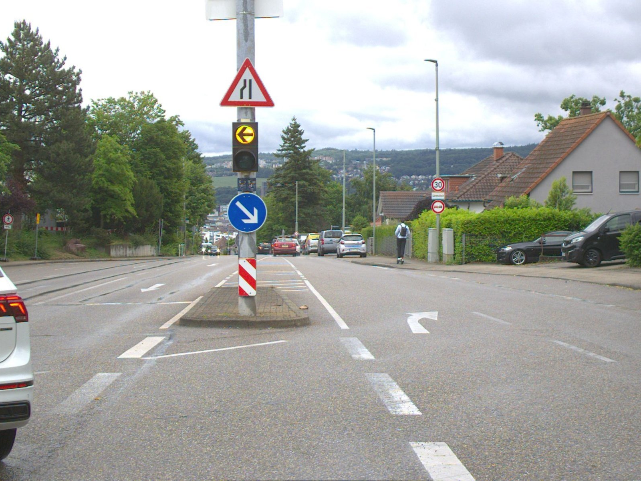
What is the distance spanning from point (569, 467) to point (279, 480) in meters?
1.86

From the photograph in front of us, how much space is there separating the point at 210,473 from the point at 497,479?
1717mm

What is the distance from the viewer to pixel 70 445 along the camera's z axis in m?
9.27

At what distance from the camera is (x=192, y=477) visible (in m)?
8.00

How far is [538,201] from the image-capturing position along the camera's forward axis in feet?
198

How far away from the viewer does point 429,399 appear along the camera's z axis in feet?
38.4

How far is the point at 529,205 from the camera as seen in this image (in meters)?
57.3

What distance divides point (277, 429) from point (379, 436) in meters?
0.80

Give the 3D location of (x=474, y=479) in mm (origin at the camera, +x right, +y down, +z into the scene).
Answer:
(903, 1392, 8037)

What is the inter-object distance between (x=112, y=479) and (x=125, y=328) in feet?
38.5

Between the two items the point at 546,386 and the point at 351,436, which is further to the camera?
the point at 546,386

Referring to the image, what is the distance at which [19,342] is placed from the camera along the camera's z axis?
24.8ft

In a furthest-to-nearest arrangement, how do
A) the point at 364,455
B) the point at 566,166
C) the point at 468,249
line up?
the point at 566,166, the point at 468,249, the point at 364,455

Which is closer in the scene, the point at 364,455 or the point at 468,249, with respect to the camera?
the point at 364,455

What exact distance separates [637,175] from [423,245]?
12092mm

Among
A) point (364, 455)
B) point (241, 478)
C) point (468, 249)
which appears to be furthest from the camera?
point (468, 249)

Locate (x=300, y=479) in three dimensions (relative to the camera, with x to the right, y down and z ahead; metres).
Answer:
(-0.12, 1.39, 8.08)

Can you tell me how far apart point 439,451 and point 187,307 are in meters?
16.0

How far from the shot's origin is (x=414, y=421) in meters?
10.4

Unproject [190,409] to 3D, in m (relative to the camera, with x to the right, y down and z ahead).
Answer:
(-1.06, 1.36, 11.17)

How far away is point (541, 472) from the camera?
838cm

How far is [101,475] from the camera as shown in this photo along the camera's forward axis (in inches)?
321

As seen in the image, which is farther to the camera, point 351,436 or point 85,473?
point 351,436
